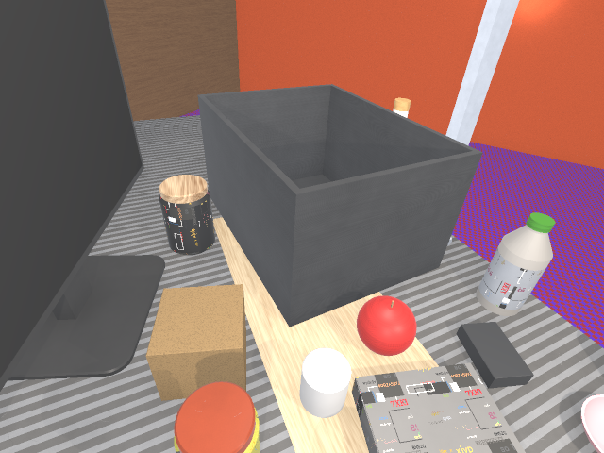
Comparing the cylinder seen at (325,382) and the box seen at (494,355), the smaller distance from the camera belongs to the cylinder.
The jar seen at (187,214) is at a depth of 56cm.
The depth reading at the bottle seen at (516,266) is 49cm.
